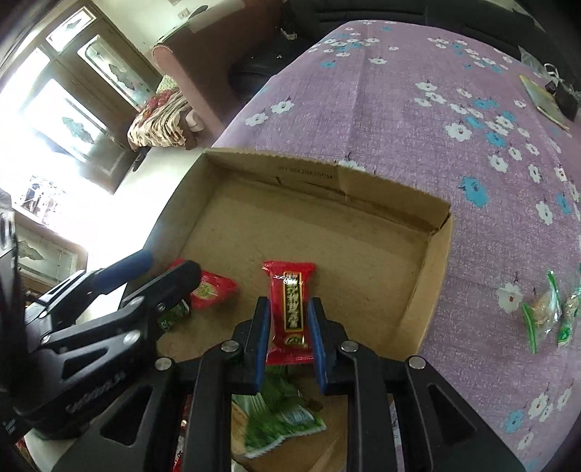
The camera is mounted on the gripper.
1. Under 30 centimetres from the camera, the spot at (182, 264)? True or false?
True.
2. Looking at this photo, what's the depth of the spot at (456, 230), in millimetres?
125 millimetres.
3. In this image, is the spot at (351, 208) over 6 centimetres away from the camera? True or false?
True.
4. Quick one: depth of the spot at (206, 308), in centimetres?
16.5 centimetres.
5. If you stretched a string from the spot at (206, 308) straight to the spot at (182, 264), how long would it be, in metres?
0.062 metres.
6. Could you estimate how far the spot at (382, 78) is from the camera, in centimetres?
19.7 centimetres.
